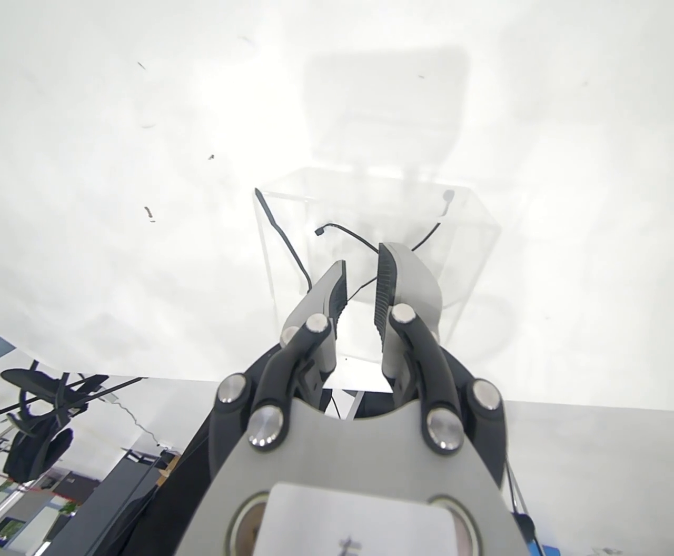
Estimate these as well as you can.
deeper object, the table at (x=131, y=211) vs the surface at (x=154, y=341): The surface at (x=154, y=341).
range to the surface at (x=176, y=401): 2288 mm.
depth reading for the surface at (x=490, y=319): 154 mm.
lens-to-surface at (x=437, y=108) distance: 100 mm.
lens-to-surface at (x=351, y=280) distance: 161 mm.
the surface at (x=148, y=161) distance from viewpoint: 144 mm.
